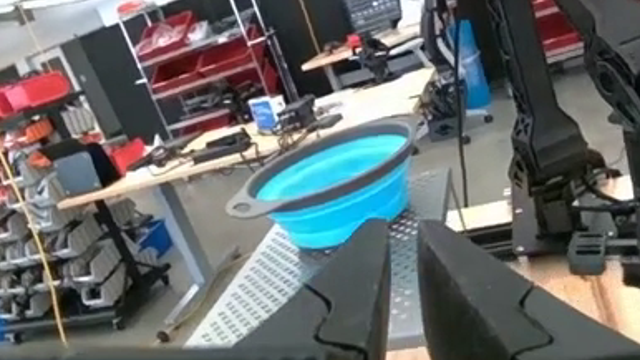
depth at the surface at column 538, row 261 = 26.5 in
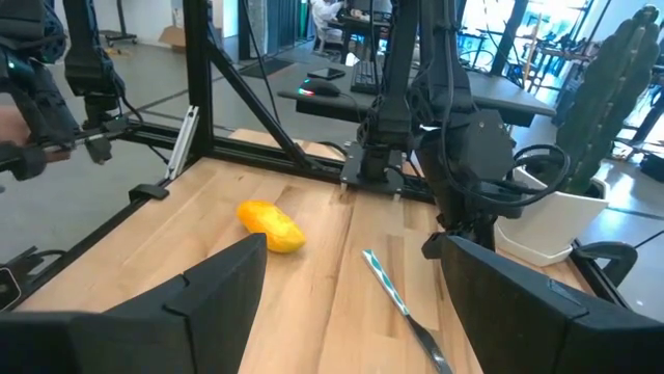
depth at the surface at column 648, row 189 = 116.9 in
